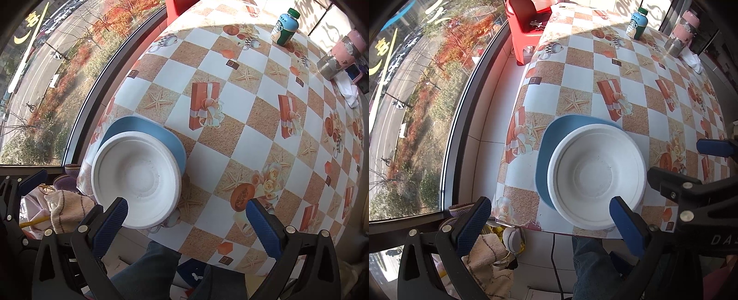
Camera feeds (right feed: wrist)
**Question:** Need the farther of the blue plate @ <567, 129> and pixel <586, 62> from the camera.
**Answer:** pixel <586, 62>

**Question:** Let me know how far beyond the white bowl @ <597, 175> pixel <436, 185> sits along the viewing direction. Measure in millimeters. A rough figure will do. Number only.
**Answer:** 379

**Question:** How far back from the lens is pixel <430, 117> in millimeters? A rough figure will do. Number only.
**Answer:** 532

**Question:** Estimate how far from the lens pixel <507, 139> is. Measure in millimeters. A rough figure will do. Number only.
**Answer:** 241

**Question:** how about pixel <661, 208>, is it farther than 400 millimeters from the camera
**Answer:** nope

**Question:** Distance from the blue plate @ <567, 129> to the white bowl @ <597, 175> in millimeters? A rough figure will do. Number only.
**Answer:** 84

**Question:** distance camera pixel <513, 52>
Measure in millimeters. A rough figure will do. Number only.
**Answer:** 898

